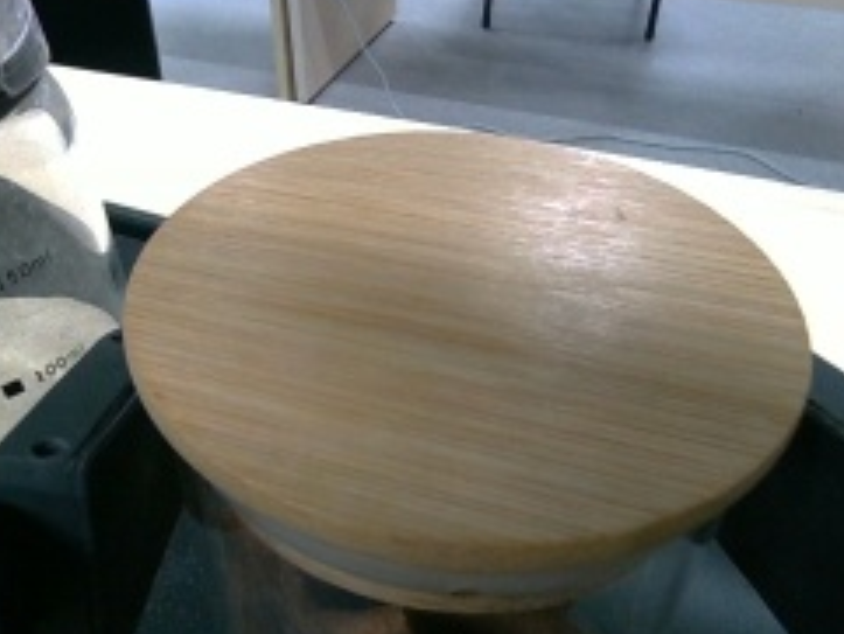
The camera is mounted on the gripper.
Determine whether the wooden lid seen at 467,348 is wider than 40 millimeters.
Yes

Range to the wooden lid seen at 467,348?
5.9 centimeters

